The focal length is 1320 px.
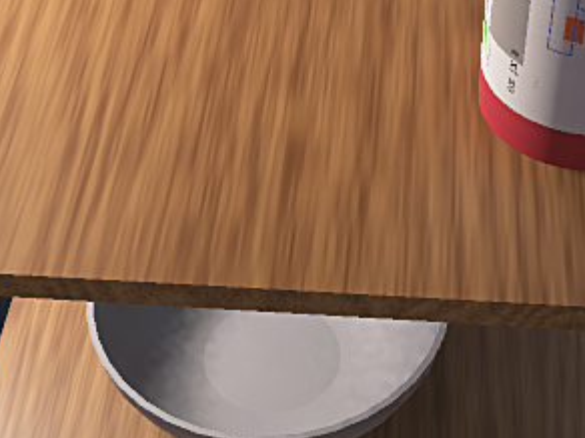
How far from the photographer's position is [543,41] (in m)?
0.374

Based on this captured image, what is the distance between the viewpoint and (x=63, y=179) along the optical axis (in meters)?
0.408

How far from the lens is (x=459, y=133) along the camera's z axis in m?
0.416

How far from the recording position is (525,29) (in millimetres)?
377

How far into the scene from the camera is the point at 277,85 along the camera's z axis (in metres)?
0.435
